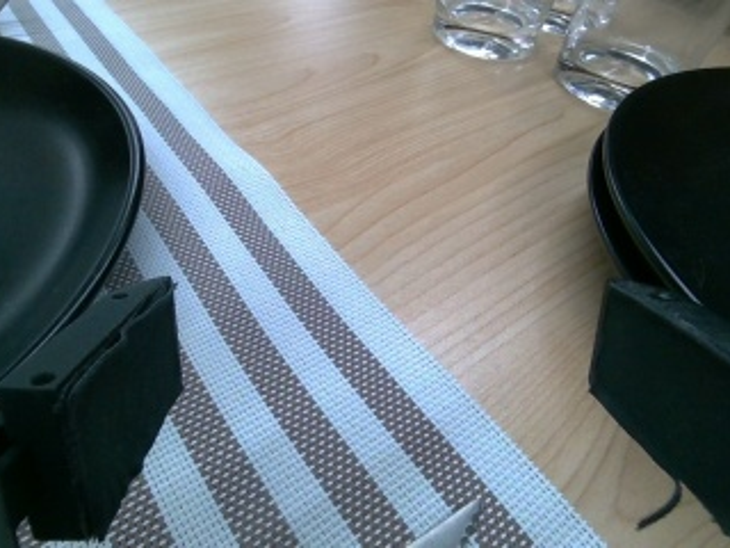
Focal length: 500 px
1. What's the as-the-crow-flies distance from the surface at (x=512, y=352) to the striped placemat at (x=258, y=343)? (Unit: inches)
3.0 inches
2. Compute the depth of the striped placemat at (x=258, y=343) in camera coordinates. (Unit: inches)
5.7 inches
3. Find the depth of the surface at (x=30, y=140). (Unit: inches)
7.0 inches
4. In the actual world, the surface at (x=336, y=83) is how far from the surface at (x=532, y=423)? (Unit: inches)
7.4 inches
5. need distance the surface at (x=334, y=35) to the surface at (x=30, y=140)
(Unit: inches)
7.0 inches
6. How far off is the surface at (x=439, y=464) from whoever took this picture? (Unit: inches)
5.0 inches
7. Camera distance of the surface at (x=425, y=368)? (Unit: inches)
5.8 inches
